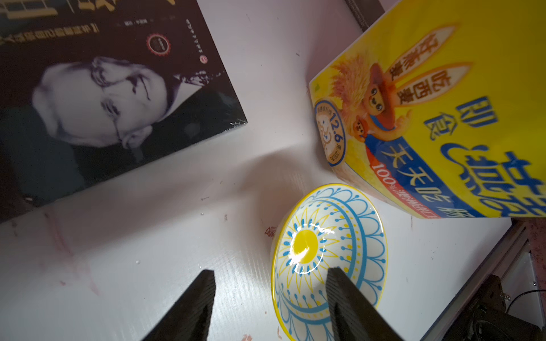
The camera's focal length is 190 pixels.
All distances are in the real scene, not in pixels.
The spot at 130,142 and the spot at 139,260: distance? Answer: approx. 83 millimeters
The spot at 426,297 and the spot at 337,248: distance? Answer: approx. 213 millimeters
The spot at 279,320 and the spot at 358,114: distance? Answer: approx. 153 millimeters
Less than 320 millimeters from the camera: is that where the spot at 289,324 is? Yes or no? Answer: yes
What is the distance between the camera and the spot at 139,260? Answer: approx. 145 millimeters
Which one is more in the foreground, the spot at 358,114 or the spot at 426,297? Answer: the spot at 358,114
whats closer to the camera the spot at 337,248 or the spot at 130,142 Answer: the spot at 130,142
